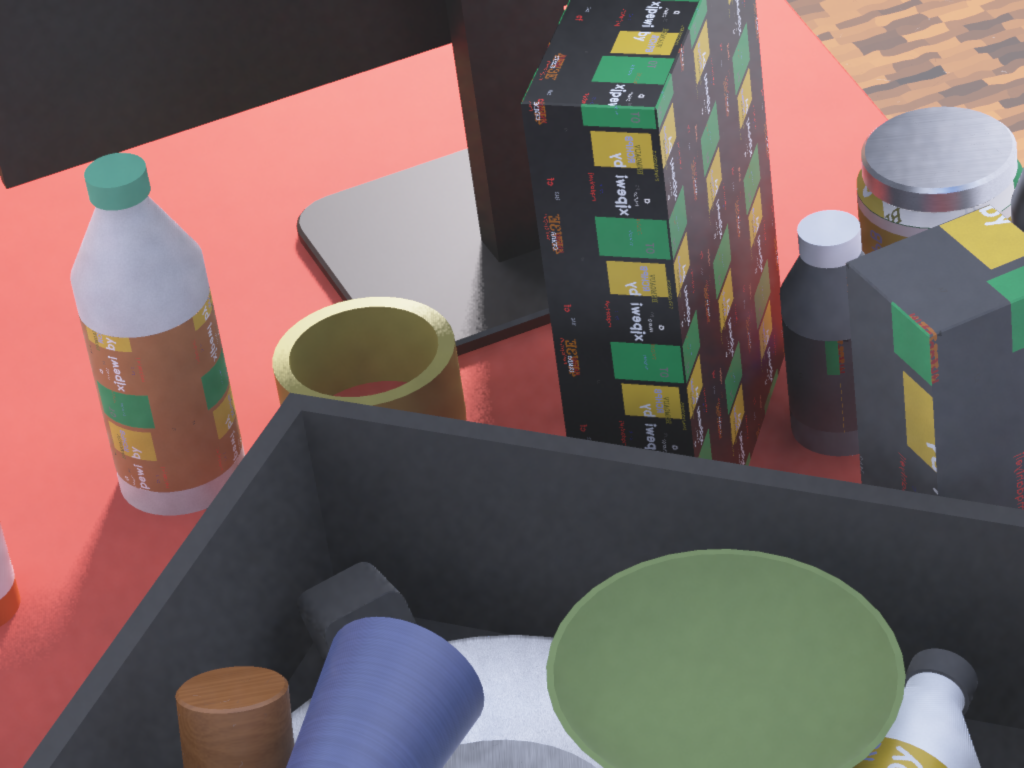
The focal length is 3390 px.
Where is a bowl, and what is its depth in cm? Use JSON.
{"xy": [725, 666], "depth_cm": 142.4}
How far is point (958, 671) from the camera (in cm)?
143.2
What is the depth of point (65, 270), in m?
1.883
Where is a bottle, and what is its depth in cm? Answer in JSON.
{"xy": [153, 346], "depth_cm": 163.4}
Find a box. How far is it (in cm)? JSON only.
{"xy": [658, 224], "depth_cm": 148.1}
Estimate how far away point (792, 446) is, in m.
1.683
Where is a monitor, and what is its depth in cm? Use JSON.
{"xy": [279, 49], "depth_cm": 172.8}
